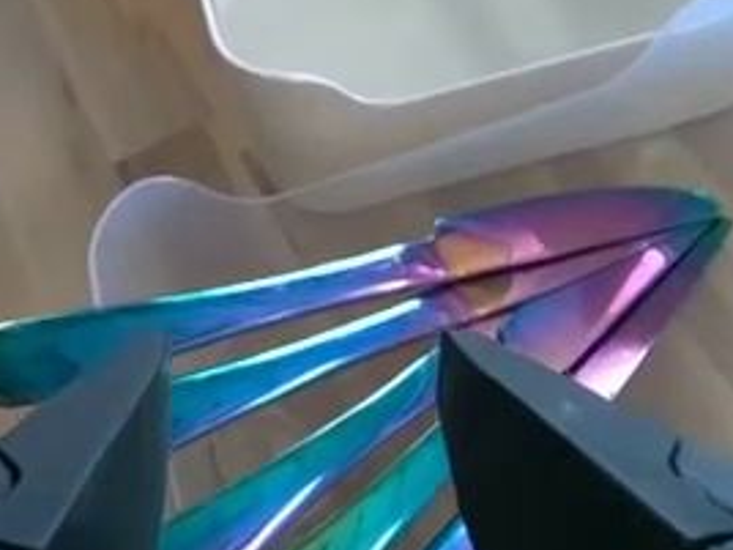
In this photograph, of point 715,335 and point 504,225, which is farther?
point 715,335

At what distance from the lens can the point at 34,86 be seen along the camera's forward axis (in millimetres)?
347

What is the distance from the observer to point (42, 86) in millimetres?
347

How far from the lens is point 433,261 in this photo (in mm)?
247

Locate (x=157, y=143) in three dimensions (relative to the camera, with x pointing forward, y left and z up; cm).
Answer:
(33.1, 8.1, 5.0)

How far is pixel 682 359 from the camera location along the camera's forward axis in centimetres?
28.1

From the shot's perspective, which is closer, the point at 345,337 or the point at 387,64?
the point at 345,337

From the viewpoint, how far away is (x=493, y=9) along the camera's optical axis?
0.351 m

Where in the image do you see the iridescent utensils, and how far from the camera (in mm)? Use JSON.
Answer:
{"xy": [438, 310], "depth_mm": 238}

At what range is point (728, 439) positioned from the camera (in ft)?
0.884

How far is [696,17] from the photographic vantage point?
0.268 metres

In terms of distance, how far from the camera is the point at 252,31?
0.350 m

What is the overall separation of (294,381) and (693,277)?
5.12 inches

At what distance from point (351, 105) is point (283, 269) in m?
0.071

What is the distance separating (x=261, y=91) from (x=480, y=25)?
0.429 ft

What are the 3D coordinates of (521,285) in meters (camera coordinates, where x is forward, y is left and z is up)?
(0.250, -0.041, -0.002)

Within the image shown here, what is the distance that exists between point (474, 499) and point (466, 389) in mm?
12

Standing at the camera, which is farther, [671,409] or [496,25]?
[496,25]
